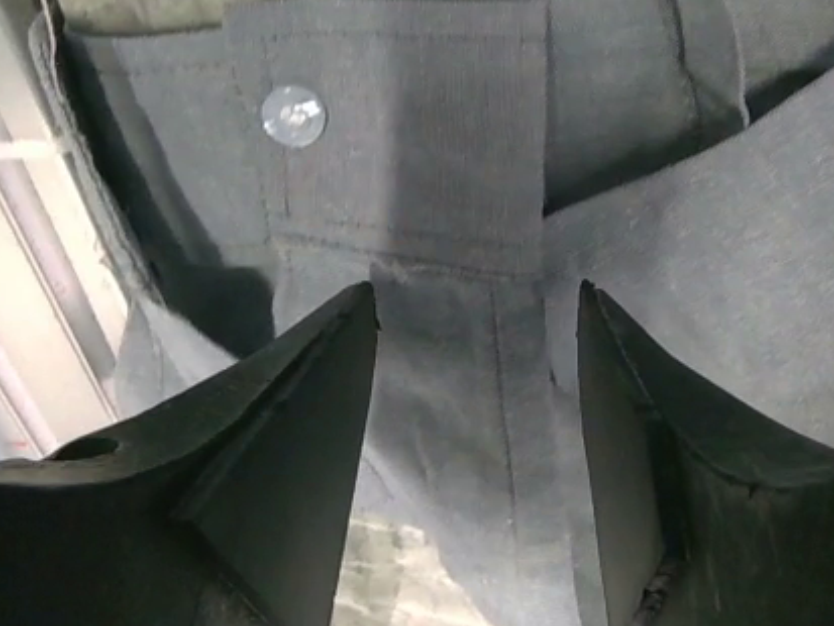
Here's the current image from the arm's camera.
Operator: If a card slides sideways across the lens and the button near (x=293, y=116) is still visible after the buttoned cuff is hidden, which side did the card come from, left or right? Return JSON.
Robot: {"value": "right"}
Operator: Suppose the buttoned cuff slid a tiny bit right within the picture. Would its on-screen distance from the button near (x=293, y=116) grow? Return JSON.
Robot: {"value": "yes"}
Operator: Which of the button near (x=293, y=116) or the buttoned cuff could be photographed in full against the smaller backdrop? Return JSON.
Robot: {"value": "the button"}
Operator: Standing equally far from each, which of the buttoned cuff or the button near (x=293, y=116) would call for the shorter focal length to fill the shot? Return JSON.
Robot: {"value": "the buttoned cuff"}
